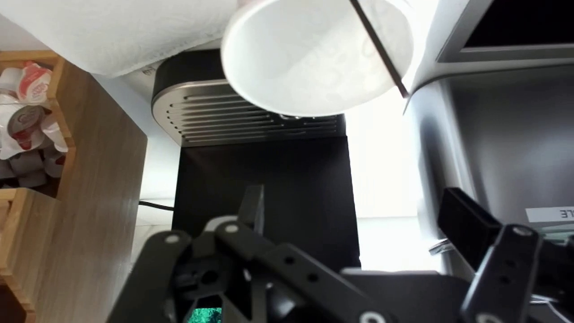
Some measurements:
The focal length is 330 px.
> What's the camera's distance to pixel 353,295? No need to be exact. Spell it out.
seven centimetres
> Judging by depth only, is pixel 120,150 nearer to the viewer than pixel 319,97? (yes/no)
no
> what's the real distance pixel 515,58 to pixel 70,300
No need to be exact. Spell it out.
forty-six centimetres
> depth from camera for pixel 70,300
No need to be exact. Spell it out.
twenty-eight centimetres
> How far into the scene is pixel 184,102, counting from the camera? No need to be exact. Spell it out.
thirty-one centimetres
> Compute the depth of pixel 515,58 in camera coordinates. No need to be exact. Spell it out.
thirty-two centimetres
